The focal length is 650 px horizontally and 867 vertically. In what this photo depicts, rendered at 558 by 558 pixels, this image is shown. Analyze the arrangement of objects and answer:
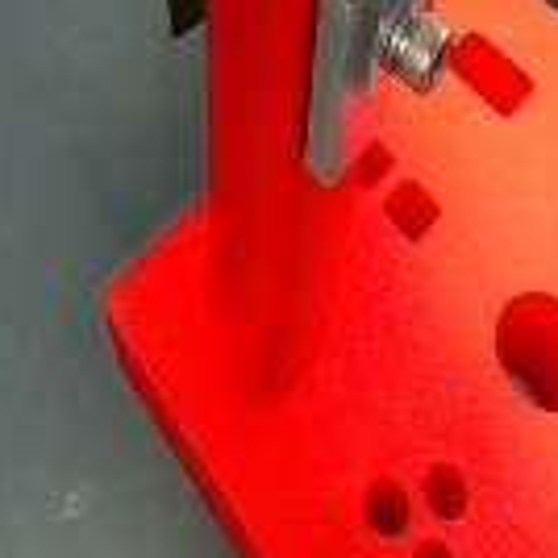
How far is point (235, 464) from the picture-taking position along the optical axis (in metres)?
0.224

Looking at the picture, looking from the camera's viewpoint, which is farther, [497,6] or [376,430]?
[497,6]

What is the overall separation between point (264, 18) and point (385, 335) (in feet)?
0.392

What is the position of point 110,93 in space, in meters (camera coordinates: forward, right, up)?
(0.343, -0.092, 0.076)

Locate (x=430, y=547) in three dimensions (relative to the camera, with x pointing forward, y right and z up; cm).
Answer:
(22.1, 4.9, -6.5)

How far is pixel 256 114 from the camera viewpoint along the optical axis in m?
0.169

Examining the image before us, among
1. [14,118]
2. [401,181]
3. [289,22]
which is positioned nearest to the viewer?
[289,22]

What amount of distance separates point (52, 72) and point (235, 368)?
0.627 feet

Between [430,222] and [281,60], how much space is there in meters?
0.134

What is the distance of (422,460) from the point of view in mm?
227

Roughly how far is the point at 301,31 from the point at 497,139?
159 millimetres

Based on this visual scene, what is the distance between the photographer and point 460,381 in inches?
9.39

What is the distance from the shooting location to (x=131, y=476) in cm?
27.0

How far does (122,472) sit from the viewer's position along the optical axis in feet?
0.888

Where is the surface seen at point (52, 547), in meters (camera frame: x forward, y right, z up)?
(0.259, -0.090, -0.079)

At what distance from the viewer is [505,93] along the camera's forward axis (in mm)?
304

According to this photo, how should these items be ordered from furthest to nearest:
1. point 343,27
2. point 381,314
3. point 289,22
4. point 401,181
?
point 401,181 > point 381,314 > point 289,22 > point 343,27

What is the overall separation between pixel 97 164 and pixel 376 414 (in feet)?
0.578

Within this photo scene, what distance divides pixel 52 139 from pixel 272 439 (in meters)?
0.183

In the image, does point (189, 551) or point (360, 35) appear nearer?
point (360, 35)

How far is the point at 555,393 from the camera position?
27.4 cm

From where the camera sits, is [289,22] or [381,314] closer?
[289,22]

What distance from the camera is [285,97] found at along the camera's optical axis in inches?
6.34
